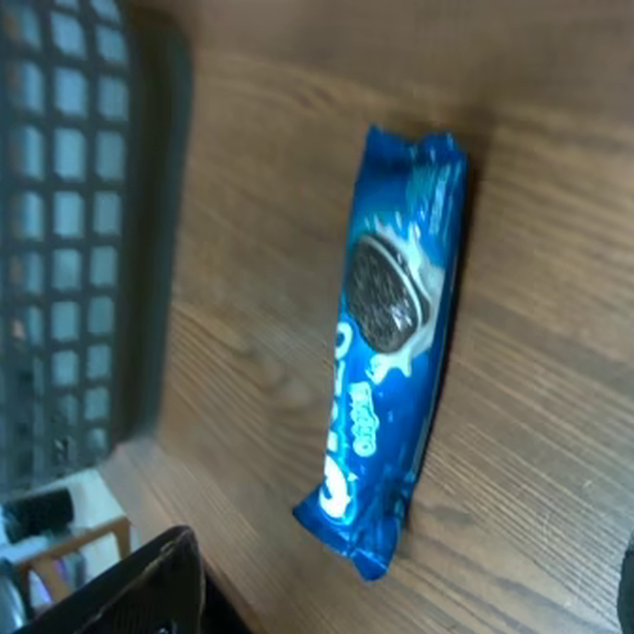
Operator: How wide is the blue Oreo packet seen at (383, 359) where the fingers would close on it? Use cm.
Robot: 4.8 cm
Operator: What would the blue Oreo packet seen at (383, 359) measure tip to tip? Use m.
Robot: 0.189 m
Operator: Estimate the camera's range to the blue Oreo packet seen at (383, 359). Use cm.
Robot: 24.7 cm
